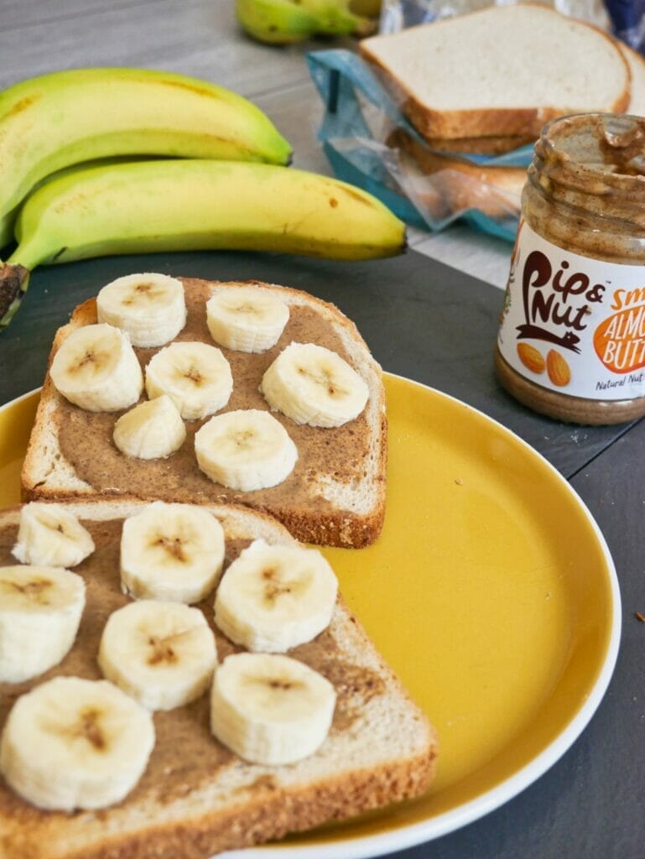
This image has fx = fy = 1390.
1. Not the length, the width: how wide is the banana slice on toast at 271,708 (cm)? Digits only.
3.0
2. Compare the depth of the slice of toast with banana at 210,404 and the plastic bread bag at 408,156; which is closer to the camera?
slice of toast with banana
3. If I'm looking through this camera, how far away is the banana slice on toast at 271,708 (cm)? Digits only.
33.5
